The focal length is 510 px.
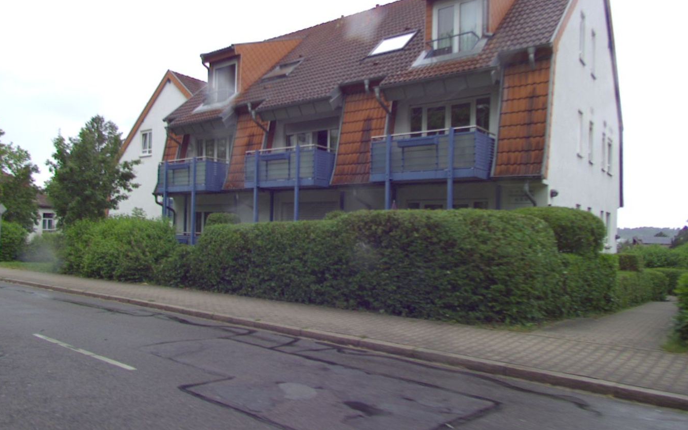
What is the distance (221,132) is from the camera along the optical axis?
20.0 meters

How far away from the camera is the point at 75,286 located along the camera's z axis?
15.4 meters

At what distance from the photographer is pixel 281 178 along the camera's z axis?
52.4ft

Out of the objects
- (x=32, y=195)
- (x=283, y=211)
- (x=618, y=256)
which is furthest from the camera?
(x=32, y=195)

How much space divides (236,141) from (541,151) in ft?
35.1

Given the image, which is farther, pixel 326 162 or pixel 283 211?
pixel 283 211

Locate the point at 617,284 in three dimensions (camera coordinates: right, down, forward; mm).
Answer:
(6268, 1572, 12628)

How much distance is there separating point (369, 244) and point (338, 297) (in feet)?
4.23

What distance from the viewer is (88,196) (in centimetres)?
1981

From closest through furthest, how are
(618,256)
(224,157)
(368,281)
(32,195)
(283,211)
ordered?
(368,281) < (618,256) < (283,211) < (224,157) < (32,195)

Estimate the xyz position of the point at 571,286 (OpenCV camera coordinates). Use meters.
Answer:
(4.25, 1.31, 10.19)

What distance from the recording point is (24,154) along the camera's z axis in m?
36.9

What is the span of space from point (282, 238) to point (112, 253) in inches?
296

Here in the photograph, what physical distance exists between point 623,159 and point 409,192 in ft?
41.0

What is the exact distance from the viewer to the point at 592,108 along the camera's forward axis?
17870mm

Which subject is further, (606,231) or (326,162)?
(326,162)

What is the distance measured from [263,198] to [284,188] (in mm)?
2893

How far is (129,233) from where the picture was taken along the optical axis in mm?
16578

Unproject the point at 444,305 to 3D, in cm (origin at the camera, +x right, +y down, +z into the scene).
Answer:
(176, 155, 931)

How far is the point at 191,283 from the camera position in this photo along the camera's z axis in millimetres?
14362

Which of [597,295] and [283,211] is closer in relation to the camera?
[597,295]

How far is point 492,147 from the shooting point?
13.7 m

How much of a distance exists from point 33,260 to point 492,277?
2789 centimetres
